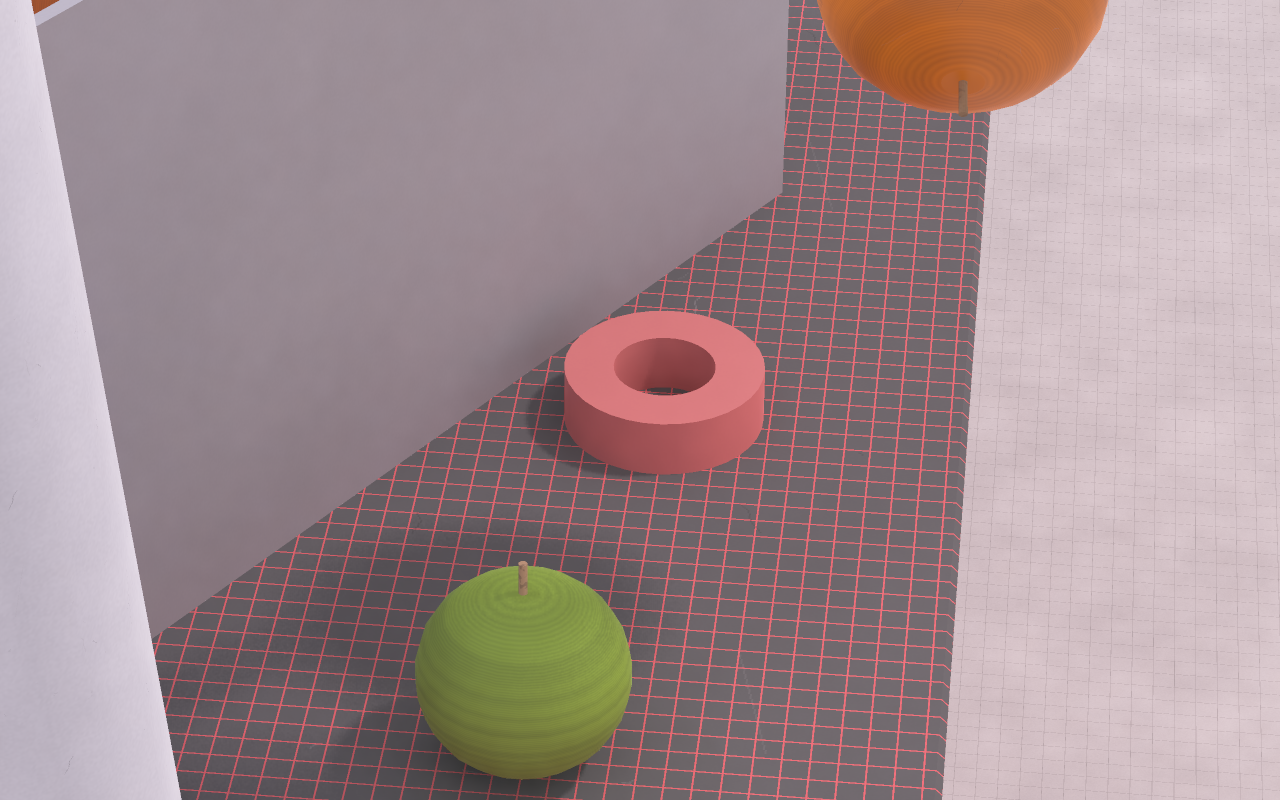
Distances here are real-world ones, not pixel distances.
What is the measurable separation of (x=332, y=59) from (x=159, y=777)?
570 millimetres

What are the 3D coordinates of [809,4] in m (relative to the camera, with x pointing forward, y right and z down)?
(1.620, 0.062, -0.144)

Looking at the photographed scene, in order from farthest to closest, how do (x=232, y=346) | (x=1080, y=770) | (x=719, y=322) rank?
(x=1080, y=770) > (x=719, y=322) > (x=232, y=346)

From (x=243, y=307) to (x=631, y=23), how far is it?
18.4 cm

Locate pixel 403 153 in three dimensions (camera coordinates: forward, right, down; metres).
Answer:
(1.323, -0.070, -0.073)

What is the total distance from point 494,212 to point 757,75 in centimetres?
13.8

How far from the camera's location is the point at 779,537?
1354mm

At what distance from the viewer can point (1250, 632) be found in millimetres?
2402

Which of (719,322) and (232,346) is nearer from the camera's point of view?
(232,346)

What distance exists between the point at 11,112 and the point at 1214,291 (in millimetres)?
2096

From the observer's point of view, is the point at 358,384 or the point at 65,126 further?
the point at 358,384

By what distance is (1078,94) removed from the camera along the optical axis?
9.393 feet

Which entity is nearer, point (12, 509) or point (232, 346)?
point (12, 509)

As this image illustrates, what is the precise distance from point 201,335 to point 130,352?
0.030 meters

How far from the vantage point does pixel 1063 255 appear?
270.7 centimetres

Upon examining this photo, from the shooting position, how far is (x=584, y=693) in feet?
4.030

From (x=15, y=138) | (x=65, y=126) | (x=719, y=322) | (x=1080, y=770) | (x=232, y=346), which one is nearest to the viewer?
(x=15, y=138)

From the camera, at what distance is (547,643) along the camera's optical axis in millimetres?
1226

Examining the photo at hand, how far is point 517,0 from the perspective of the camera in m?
1.343

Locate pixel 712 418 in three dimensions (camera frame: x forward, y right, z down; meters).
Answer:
(1.372, 0.022, 0.006)

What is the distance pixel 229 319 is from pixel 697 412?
0.166m

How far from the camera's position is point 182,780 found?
1.256m

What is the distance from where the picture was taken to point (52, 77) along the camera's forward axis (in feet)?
3.866
